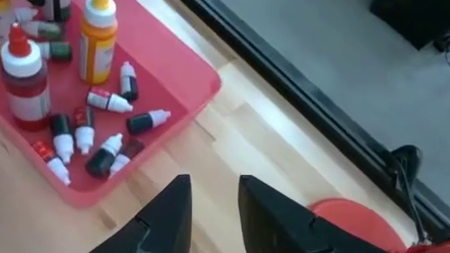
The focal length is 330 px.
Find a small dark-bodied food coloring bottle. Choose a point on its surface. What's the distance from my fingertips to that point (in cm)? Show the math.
Where the fingertips would meet: pixel (222, 193), depth ~ 10.9 cm
Small dark-bodied food coloring bottle: pixel (98, 165), depth ~ 30.8 cm
Forward = object depth - fingertip depth = 30.8 - 10.9 = 19.9 cm
Right of the fingertips ~ -9.7 cm
Down from the fingertips ~ 0.7 cm
Distance = sqrt(forward**2 + right**2 + down**2) = sqrt(19.9**2 + (-9.7)**2 + 0.7**2) = 22.1 cm
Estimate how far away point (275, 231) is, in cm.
7.3
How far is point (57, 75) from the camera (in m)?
0.357
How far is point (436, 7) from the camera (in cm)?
191.0
